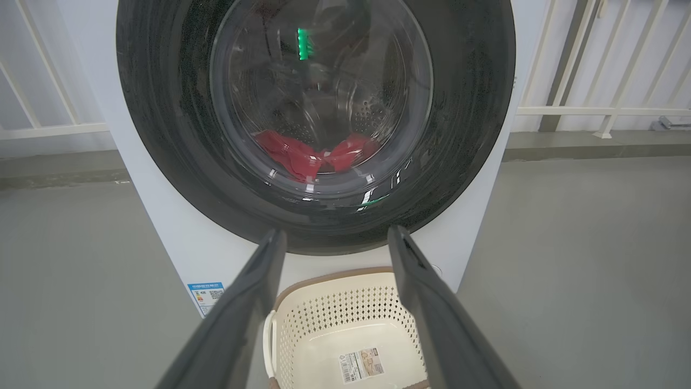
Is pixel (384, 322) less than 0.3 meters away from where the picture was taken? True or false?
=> false
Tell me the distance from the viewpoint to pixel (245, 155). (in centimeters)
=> 38.7 centimeters.
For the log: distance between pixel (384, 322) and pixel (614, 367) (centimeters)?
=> About 41.4 centimeters.
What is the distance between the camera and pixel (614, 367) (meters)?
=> About 0.439 meters from the camera.
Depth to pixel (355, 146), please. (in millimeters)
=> Maybe 459 millimeters.
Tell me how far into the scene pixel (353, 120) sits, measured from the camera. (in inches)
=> 17.2 inches.
